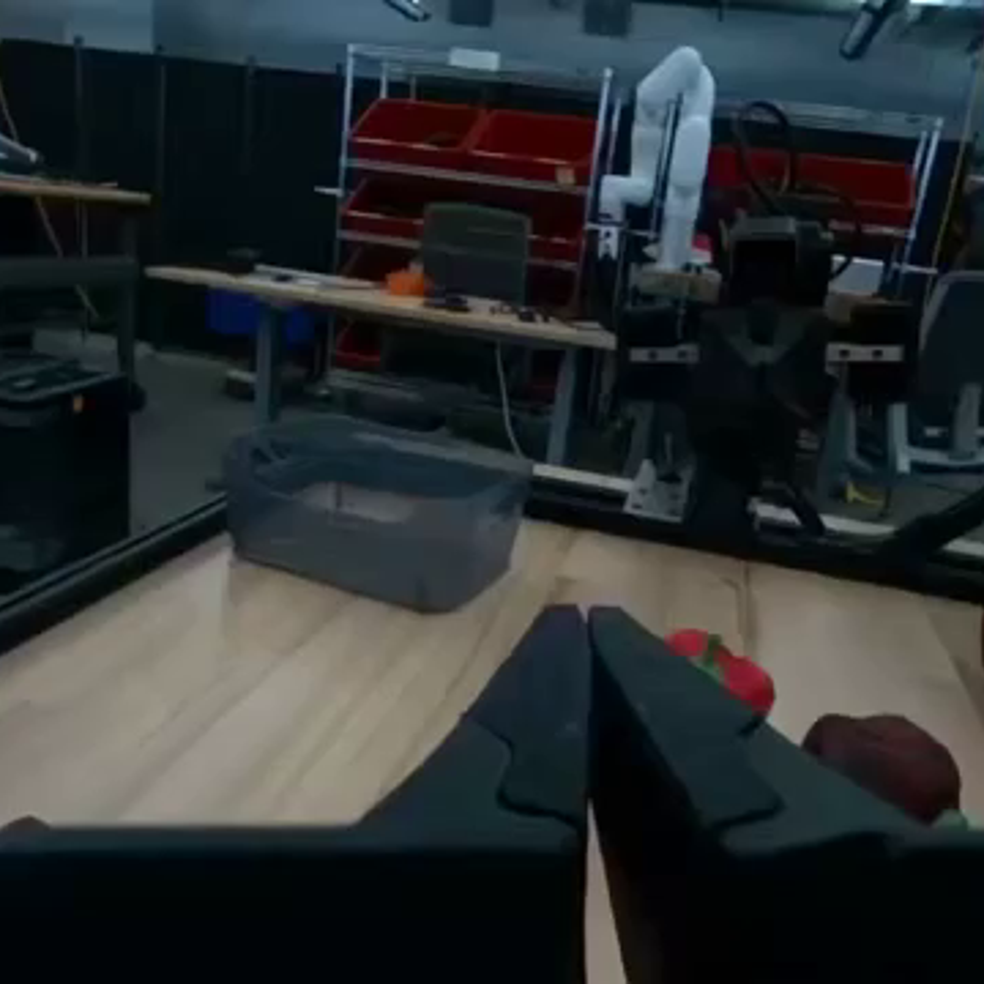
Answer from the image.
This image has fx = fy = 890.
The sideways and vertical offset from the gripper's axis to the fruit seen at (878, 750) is 13 centimetres to the right and 15 centimetres down.
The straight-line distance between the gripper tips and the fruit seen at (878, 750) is 28 centimetres.
